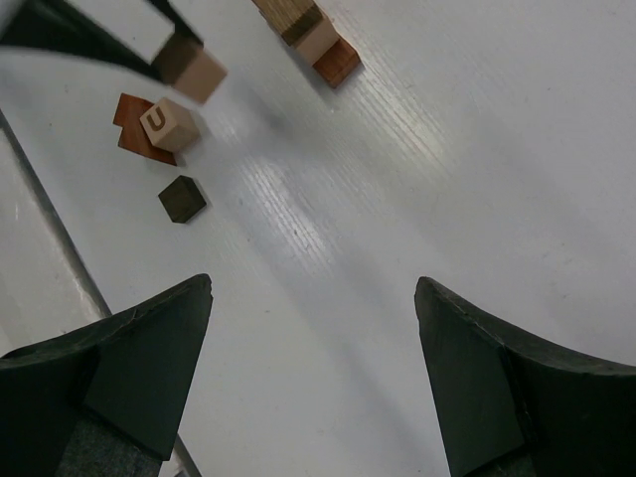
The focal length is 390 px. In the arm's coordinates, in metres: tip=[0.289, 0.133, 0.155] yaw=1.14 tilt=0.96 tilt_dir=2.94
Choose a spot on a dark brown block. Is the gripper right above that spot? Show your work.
Dark brown block: pixel (182, 199)
Going straight down, the gripper lands at: (382, 269)
Offset right in the image ≈ -0.165 m
Offset up in the image ≈ 0.058 m
Image right, in the arm's axes = (cos(yaw), sin(yaw)) = (cos(1.14), sin(1.14)) = (0.418, 0.909)
Image up, in the arm's axes = (-sin(yaw), cos(yaw)) = (-0.909, 0.418)
Move = offset right * image right + offset up * image up = -0.165 * (0.418, 0.909) + 0.058 * (-0.909, 0.418) = (-0.122, -0.126) m
Goal = tip + move = (0.289, 0.133) + (-0.122, -0.126) = (0.167, 0.007) m
Length of the move = sqrt((-0.122)^2 + (-0.126)^2) = 0.175 m
Lined up (within 0.02 m)? 0.175 >= 0.02, so no
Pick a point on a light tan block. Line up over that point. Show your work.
Light tan block: pixel (169, 124)
Going straight down, the gripper lands at: (382, 269)
Offset right in the image ≈ -0.166 m
Offset up in the image ≈ 0.116 m
Image right, in the arm's axes = (cos(yaw), sin(yaw)) = (cos(1.14), sin(1.14)) = (0.418, 0.909)
Image up, in the arm's axes = (-sin(yaw), cos(yaw)) = (-0.909, 0.418)
Move = offset right * image right + offset up * image up = -0.166 * (0.418, 0.909) + 0.116 * (-0.909, 0.418) = (-0.175, -0.102) m
Goal = tip + move = (0.289, 0.133) + (-0.175, -0.102) = (0.114, 0.031) m
Length of the move = sqrt((-0.175)^2 + (-0.102)^2) = 0.203 m
Lined up before the move (within 0.02 m)? 0.203 >= 0.02, so no
